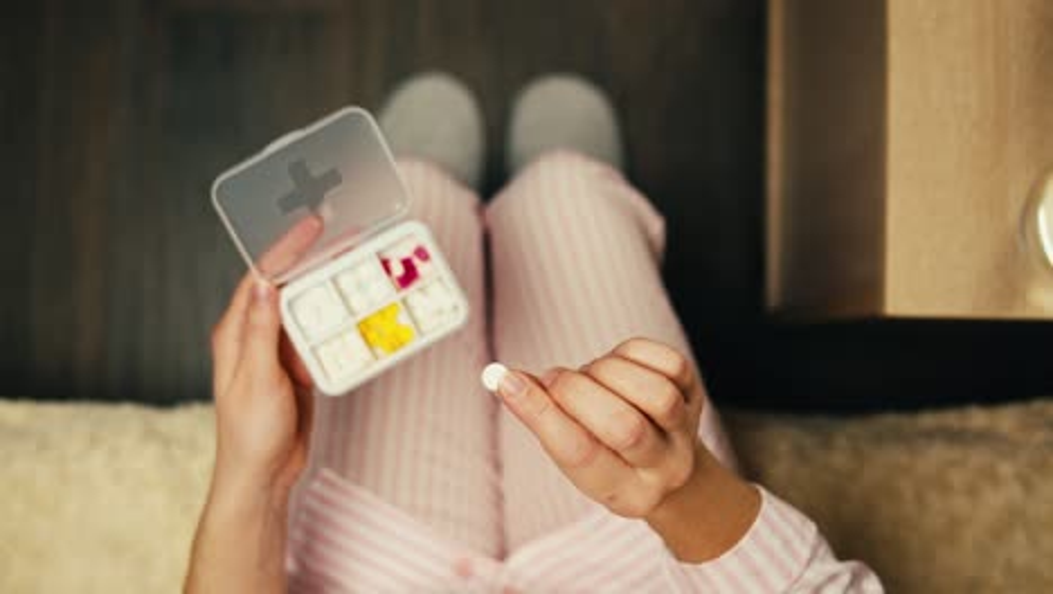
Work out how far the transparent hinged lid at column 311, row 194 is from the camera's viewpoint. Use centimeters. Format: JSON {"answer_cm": 59.7}
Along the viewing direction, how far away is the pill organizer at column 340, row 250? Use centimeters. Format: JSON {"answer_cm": 61.1}
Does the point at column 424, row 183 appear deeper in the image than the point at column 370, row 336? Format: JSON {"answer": true}
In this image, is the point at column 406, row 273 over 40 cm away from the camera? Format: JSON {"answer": true}
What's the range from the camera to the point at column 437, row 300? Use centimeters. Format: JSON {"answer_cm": 61.2}
